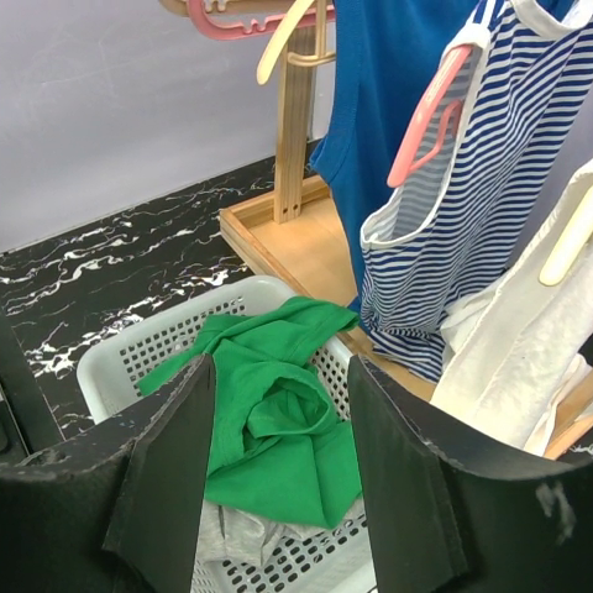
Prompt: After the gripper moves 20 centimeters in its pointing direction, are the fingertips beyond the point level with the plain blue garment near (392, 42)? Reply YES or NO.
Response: NO.

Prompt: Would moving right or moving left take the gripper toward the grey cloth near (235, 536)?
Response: Left.

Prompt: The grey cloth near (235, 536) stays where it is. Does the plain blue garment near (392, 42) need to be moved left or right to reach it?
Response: Left.

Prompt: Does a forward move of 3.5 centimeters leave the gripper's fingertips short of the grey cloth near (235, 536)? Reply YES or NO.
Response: YES.

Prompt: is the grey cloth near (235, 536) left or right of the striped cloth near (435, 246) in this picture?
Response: Left.

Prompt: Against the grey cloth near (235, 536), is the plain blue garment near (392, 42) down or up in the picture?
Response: Up.

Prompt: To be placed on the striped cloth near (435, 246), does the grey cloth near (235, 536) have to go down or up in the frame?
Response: Up.

